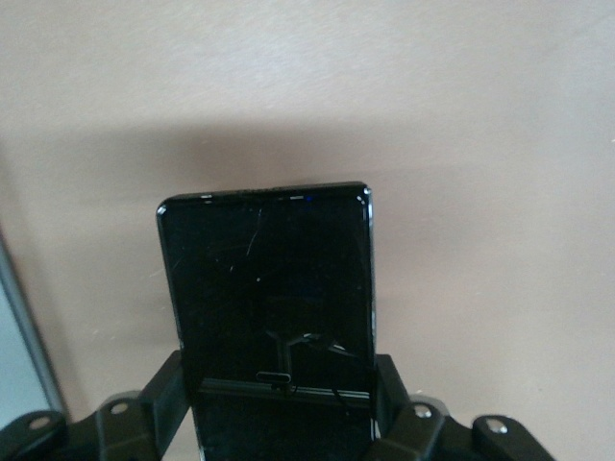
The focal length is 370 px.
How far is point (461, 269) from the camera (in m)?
0.205
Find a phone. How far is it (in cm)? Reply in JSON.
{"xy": [270, 268], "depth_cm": 12.3}
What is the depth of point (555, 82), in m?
0.177
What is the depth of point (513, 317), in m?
0.220
